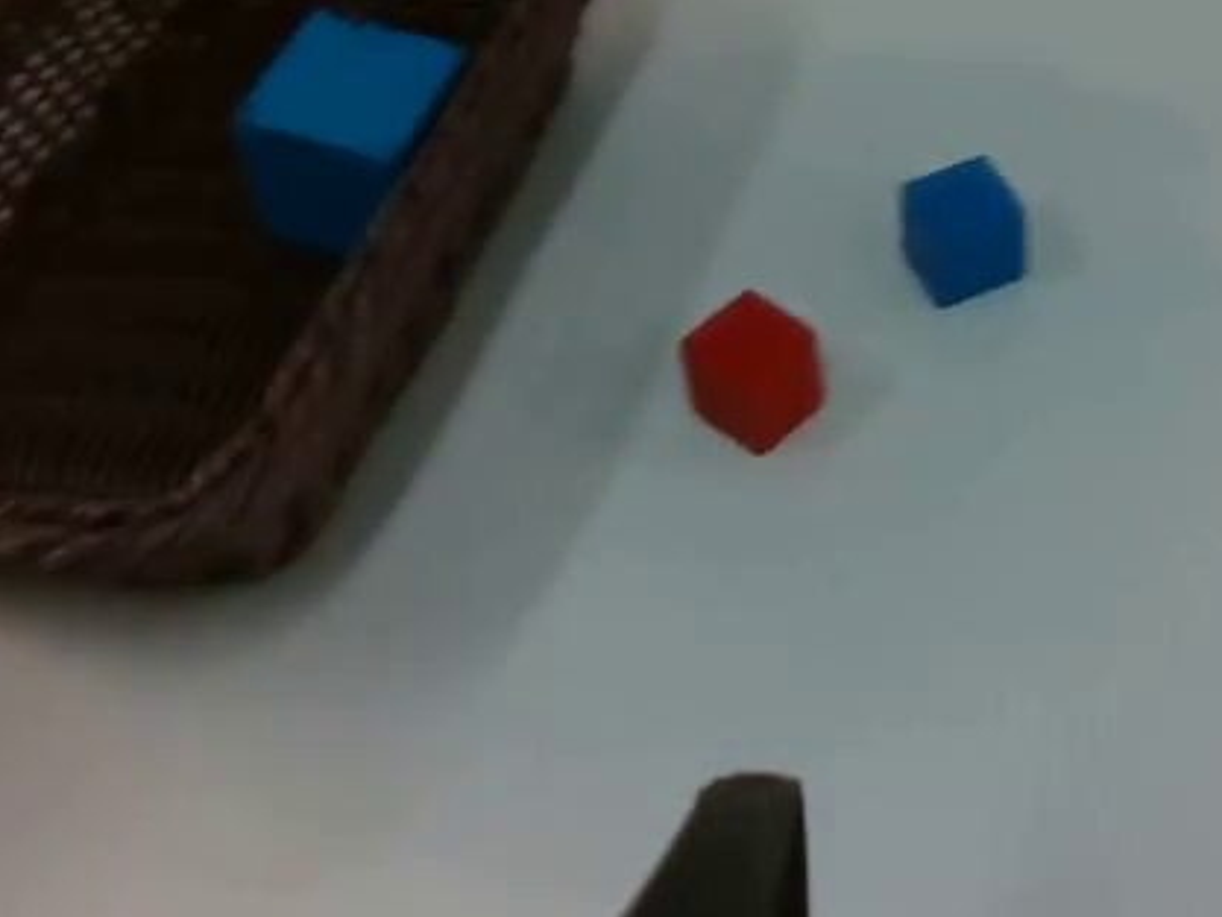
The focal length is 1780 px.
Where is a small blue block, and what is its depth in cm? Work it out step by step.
Position in the image: (959, 224)
Edge pixels: (941, 171), (985, 292)
Apparent size = √((985 - 941)² + (292 - 171)²) = 129 px
Actual size ≈ 3.8 cm
Depth = focal length · actual size / apparent size = 1780 · 3.8 / 129 = 52.4 cm
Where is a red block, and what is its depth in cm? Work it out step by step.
Position in the image: (748, 370)
Edge pixels: (704, 322), (804, 421)
Apparent size = √((804 - 704)² + (421 - 322)²) = 141 px
Actual size ≈ 3.9 cm
Depth = focal length · actual size / apparent size = 1780 · 3.9 / 141 = 49.2 cm
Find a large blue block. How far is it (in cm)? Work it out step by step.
Position in the image: (344, 115)
Edge pixels: (271, 225), (390, 27)
Apparent size = √((390 - 271)² + (225 - 27)²) = 231 px
Actual size ≈ 7.0 cm
Depth = focal length · actual size / apparent size = 1780 · 7.0 / 231 = 53.9 cm
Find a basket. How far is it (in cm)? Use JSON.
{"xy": [487, 145], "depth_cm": 51.9}
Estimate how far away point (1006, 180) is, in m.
0.57
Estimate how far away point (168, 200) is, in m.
0.57
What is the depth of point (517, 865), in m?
0.43
